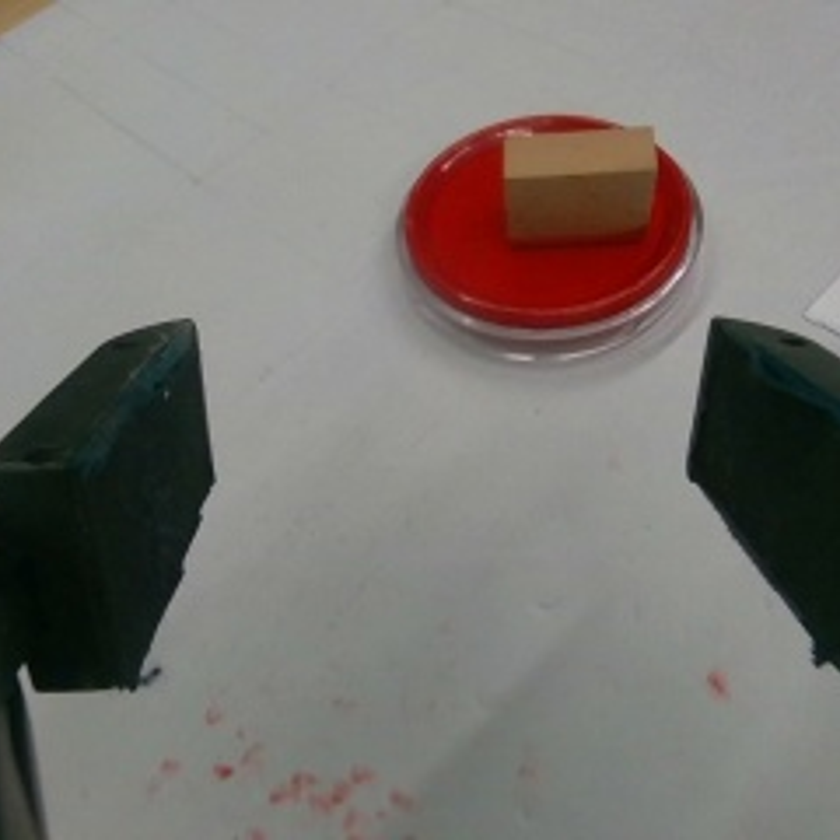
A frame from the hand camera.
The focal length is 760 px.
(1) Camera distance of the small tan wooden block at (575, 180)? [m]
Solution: About 0.179 metres
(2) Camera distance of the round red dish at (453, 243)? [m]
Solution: About 0.202 metres
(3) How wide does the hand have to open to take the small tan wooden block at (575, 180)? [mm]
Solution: About 35 millimetres
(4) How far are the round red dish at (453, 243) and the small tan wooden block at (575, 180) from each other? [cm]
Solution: About 3.7 centimetres
